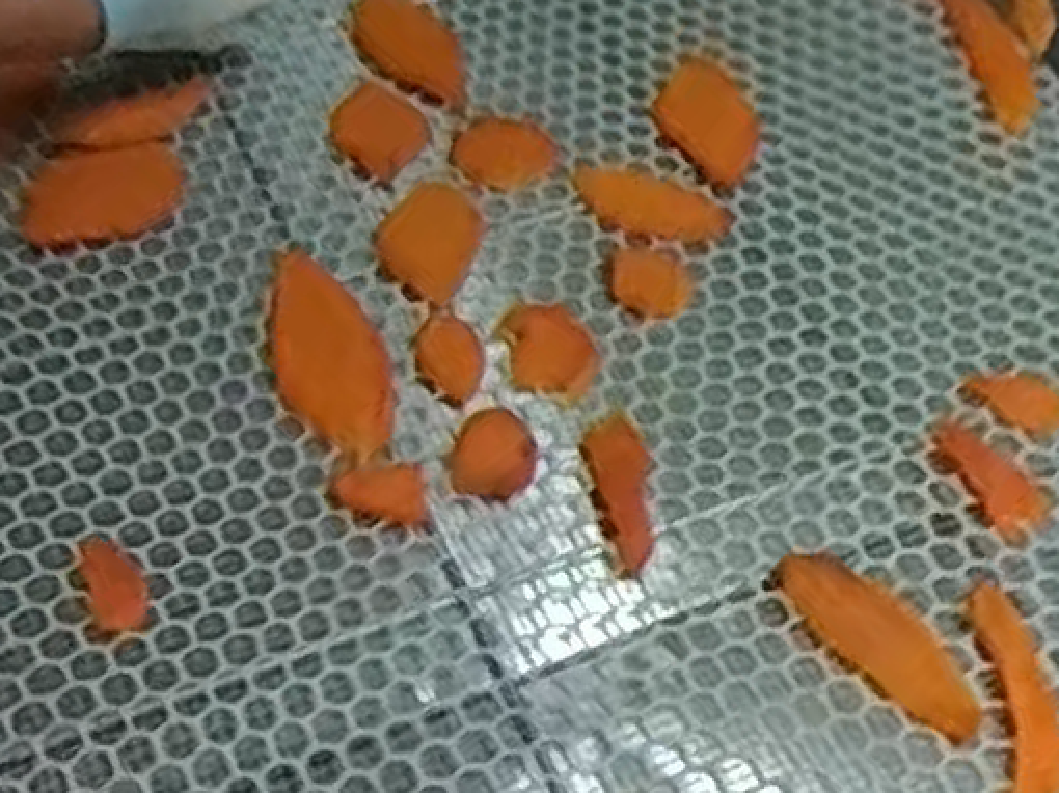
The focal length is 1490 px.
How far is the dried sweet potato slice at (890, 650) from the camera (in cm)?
73.4
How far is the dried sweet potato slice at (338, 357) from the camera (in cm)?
85.1
